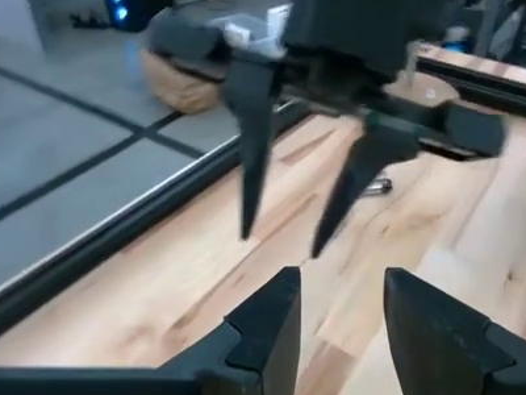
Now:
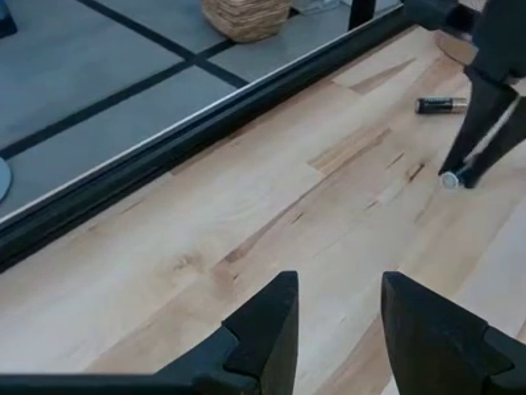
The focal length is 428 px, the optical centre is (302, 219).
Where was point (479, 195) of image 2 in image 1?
[395, 243]
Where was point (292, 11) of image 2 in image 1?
hidden
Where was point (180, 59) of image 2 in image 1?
[130, 134]
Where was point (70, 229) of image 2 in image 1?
[29, 314]
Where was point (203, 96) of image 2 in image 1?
[155, 167]
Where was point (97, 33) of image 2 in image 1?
[46, 115]
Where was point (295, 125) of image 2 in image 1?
[233, 198]
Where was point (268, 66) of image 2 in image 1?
[218, 133]
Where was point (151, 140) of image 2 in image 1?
[102, 224]
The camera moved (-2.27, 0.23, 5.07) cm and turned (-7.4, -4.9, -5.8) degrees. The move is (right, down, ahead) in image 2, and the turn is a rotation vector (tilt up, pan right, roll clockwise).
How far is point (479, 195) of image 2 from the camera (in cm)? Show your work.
Match in image 1: (395, 243)
Lens distortion: small
Corrected for the turn = (395, 243) rotated by (7.4, 4.9, 5.8) degrees = (434, 199)
Disparity in x = 434 − 479 = -45 px
Pixels from centre = 434 − 302 = 132 px
Depth = (focal length × move right − pixels from centre × move ahead) / disparity = (428 × (-2.27) − 132 × 5.07) / (-45) = (-971.56 − 669.24) / (-45) = -1640.8 / (-45) = 36.5 cm
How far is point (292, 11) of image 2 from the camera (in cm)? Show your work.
Match in image 1: hidden, so can't triangulate
Estimated depth ≈ 284.9 cm
